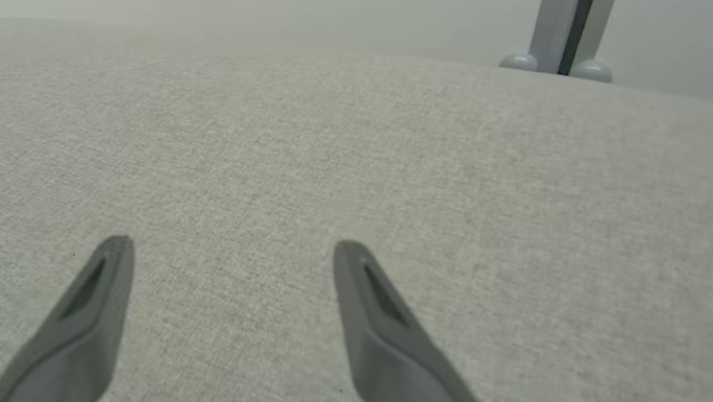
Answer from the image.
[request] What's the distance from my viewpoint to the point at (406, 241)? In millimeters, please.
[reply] 209 mm
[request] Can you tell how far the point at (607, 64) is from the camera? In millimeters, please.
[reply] 596 mm
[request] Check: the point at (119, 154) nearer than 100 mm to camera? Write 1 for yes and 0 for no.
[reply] 0
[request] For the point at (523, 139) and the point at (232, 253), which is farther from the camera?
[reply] The point at (523, 139)
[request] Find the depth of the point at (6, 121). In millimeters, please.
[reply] 280 mm
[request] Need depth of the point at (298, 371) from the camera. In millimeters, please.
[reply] 163 mm
